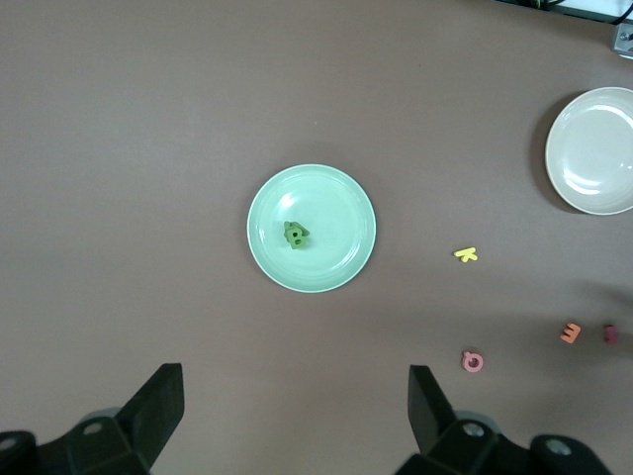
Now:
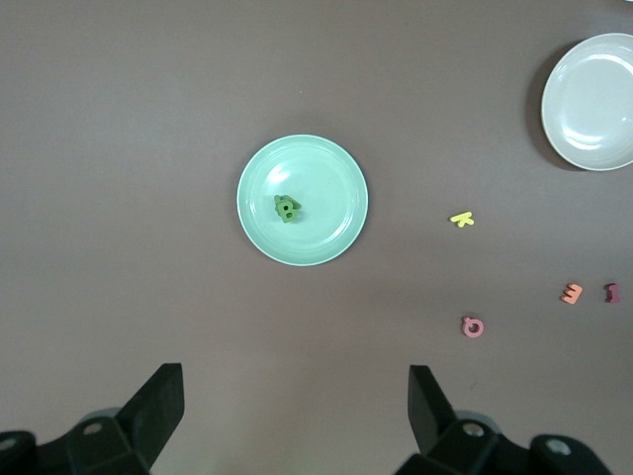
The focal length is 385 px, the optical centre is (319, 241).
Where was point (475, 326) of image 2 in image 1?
[474, 360]
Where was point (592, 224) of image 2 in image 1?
[592, 265]
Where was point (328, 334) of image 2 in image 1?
[329, 362]
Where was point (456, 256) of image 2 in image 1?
[459, 290]
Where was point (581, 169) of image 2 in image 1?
[581, 212]
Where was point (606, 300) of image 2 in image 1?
[604, 341]
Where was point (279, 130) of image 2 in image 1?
[292, 158]
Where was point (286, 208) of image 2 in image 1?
[295, 234]
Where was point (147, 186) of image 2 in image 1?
[159, 205]
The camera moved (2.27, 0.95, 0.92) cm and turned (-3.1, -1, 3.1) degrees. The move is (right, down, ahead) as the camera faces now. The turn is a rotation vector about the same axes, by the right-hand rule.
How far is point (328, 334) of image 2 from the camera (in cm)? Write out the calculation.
Match in image 1: (329, 362)
Lens distortion: small
Corrected for the turn = (329, 362) rotated by (3.1, 1, -3.1) degrees = (341, 339)
Parallax in x = 341 − 328 = 13 px
Pixels from centre = 341 − 319 = 22 px
Depth = (focal length × move right − pixels from centre × move ahead) ÷ parallax = (385 × 2.27 − 22 × 0.92) ÷ 13 = (873.95 − 20.24) ÷ 13 = 853.71 ÷ 13 = 65.7 cm
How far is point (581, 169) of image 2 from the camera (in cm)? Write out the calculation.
Match in image 1: (581, 212)
Lens distortion: small
Corrected for the turn = (581, 212) rotated by (3.1, 1, -3.1) degrees = (590, 176)
Parallax in x = 590 − 581 = 9 px, too small to triangulate
Depth ≈ 61.5 cm
